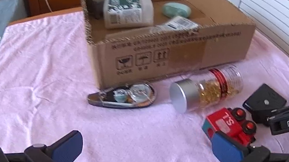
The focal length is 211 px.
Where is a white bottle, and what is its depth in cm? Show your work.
Pixel: (127, 11)
Edges: (103, 15), (153, 10)
Size in pixels = sqrt((153 - 103)^2 + (15 - 10)^2) = 50 px
Physical size ≈ 8.4 cm
Depth = focal length * physical size / size in pixels = 211 * 8.4 / 50 = 35.4 cm
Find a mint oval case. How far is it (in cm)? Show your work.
Pixel: (176, 10)
Edges: (162, 10), (191, 10)
Size in pixels = 191 - 162 = 29 px
Physical size ≈ 5.8 cm
Depth = focal length * physical size / size in pixels = 211 * 5.8 / 29 = 42.2 cm
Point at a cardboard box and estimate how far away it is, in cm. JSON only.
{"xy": [172, 52], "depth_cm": 27.1}
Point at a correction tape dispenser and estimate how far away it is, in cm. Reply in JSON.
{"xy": [124, 94], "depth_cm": 26.4}
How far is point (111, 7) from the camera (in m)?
0.331
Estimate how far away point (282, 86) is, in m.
0.305
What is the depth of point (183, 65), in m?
0.296
